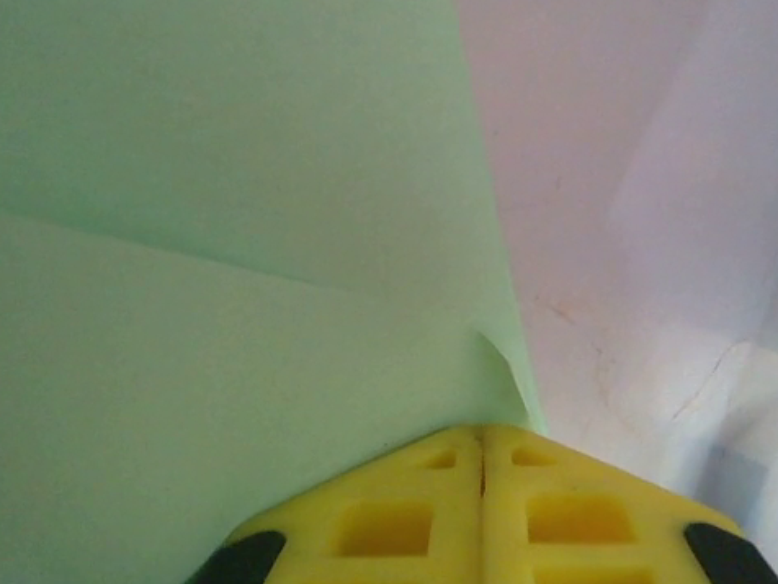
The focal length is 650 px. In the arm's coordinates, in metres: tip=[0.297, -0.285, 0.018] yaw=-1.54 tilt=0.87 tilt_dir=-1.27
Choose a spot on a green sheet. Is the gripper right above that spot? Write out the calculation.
Green sheet: pixel (193, 156)
Spot straight below the gripper: (467, 450)
Gap right in the picture ~ -0.036 m
Gap up in the picture ~ 0.048 m
Picture right, in the arm's axes = (cos(yaw), sin(yaw)) = (cos(-1.54), sin(-1.54)) = (0.031, -1.000)
Picture up, in the arm's axes = (-sin(yaw), cos(yaw)) = (1.000, 0.031)
Move = gap right * picture right + gap up * picture up = -0.036 * (0.031, -1.000) + 0.048 * (1.000, 0.031) = (0.047, 0.037) m
Goal = tip + move = (0.297, -0.285) + (0.047, 0.037) = (0.344, -0.248) m
Distance to move = sqrt(0.047**2 + 0.037**2) = 0.060 m
Lined up (within 0.02 m)? 0.060 >= 0.02, so no
